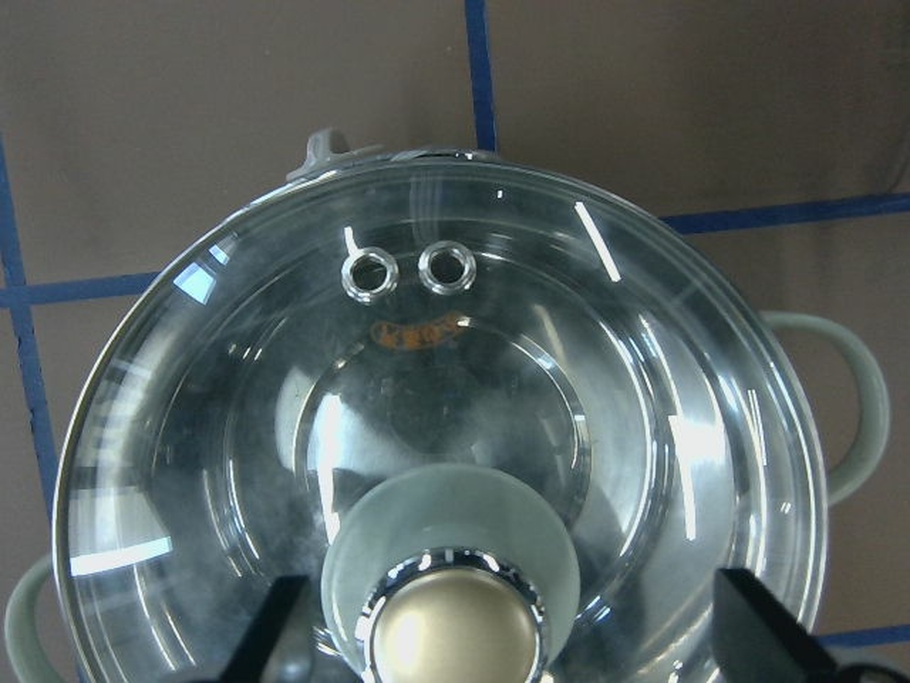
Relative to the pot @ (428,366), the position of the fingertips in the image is lower.
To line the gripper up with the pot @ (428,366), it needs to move 2 centimetres left.
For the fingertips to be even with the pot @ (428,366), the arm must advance 9 centimetres.
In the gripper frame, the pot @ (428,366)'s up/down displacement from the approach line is 4 centimetres up.
